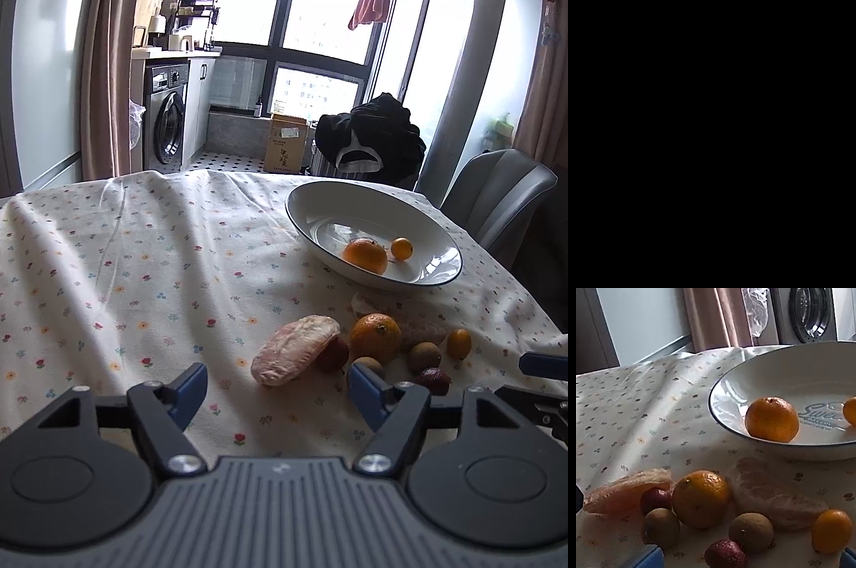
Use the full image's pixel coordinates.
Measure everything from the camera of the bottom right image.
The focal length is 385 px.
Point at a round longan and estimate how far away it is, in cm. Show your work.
Location: (751, 531)
Endpoints: (737, 517), (769, 547)
Size in pixels = √((769 − 737)² + (547 − 517)²) = 44 px
True size ≈ 2.7 cm
Depth = focal length × true size ÷ size in pixels = 385 × 2.7 ÷ 44 = 23.6 cm
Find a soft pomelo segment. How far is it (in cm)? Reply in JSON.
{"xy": [776, 494], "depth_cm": 24.5}
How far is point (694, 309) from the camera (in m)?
1.210
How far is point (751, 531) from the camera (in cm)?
22.4
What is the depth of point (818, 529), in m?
0.217
